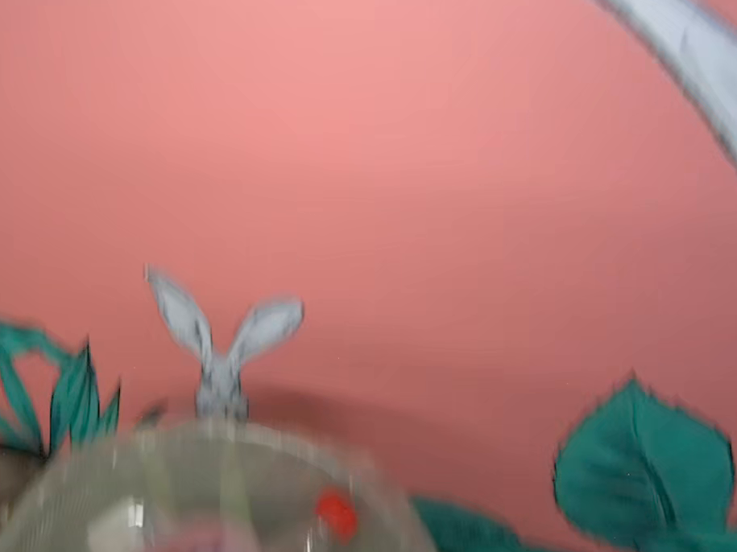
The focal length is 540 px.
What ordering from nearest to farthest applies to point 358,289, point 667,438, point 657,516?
point 358,289 → point 667,438 → point 657,516

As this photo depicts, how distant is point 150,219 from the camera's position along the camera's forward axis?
1.608 feet

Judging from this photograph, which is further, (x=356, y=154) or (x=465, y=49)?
(x=356, y=154)

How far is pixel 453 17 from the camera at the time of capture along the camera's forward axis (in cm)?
40.9

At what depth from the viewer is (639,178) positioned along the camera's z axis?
1.494ft

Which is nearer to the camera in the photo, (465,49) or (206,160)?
(465,49)

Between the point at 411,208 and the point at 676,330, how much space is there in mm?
233

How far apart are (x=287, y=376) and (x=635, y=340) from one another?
1.011 ft

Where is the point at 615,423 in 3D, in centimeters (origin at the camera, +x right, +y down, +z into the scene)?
(21.8, 13.1, 56.1)

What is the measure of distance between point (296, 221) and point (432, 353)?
0.578 ft

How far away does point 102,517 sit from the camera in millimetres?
335

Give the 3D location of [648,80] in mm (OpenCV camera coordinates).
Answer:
(176, -119, 426)

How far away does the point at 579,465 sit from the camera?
23.22 inches

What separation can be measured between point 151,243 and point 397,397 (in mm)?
286

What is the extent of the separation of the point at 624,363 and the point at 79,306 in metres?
0.530

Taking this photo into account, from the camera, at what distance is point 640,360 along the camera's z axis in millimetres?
527

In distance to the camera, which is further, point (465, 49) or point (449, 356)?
point (449, 356)

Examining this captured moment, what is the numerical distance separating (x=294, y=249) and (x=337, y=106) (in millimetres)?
124

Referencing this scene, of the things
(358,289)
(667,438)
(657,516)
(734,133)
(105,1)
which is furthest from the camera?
(657,516)

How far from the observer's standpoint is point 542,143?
447 millimetres

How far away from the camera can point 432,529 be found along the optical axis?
65.5 cm

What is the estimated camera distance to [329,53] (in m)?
0.420

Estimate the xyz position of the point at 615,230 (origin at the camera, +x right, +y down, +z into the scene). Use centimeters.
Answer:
(17.8, -2.9, 47.5)
